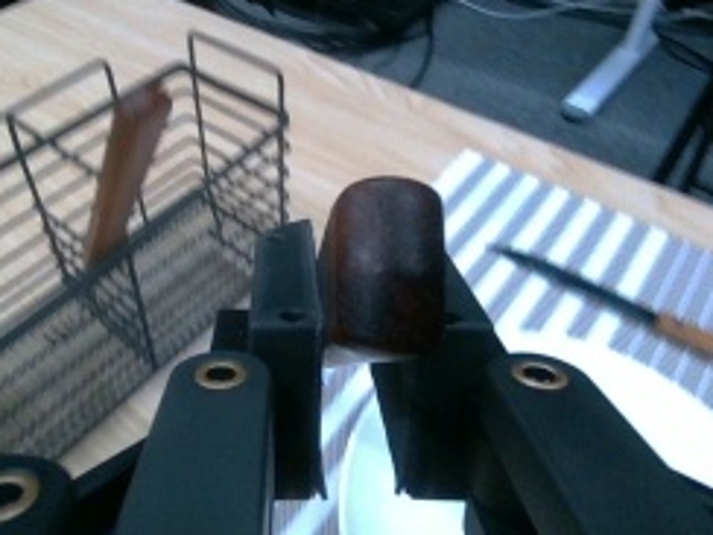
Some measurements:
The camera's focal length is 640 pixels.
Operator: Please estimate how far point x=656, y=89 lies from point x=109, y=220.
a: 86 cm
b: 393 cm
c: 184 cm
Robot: c
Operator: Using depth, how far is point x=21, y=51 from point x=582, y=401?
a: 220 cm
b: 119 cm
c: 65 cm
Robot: c
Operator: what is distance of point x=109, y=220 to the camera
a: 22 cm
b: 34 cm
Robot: a
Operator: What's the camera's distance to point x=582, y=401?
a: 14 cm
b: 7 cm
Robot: b
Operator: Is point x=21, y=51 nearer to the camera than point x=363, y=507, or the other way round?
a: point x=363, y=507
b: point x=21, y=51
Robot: a
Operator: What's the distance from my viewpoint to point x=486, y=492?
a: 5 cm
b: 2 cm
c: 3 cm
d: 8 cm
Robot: d
